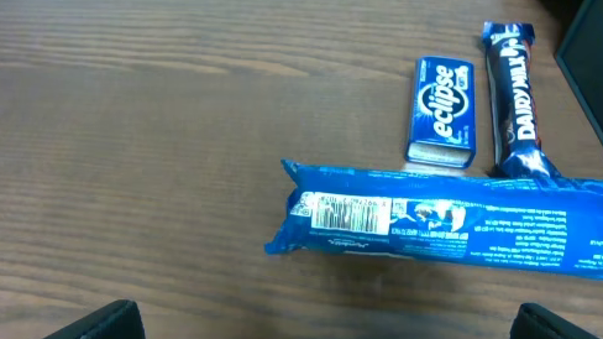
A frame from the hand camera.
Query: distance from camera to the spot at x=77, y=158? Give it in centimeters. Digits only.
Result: 26.9
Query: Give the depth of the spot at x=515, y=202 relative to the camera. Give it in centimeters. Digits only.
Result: 18.1
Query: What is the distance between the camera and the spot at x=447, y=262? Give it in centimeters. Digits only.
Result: 20.8
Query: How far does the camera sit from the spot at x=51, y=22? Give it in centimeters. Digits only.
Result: 36.6
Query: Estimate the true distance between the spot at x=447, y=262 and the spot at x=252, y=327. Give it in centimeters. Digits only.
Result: 10.6
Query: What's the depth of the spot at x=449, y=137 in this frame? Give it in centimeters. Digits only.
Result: 23.0
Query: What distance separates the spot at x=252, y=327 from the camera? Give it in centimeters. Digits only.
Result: 19.6
